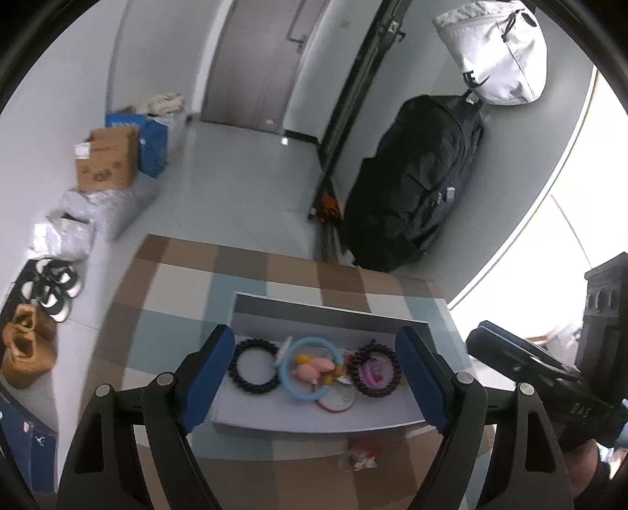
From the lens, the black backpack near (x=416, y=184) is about 419 mm away.
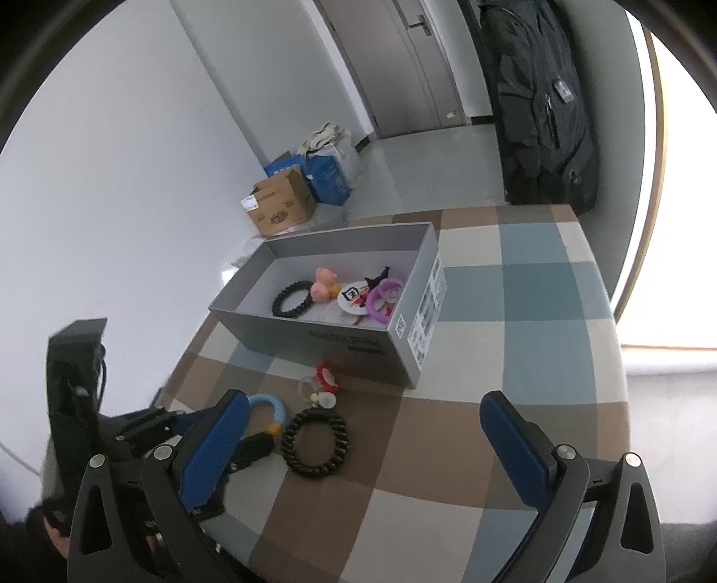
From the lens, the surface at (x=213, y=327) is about 317 mm away.
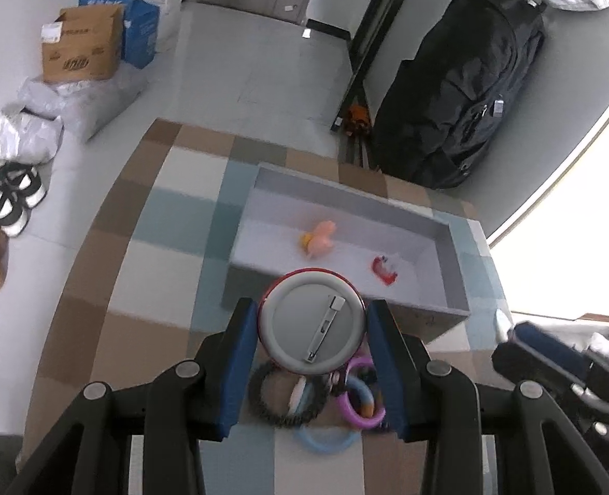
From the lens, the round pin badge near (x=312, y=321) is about 118 mm away.
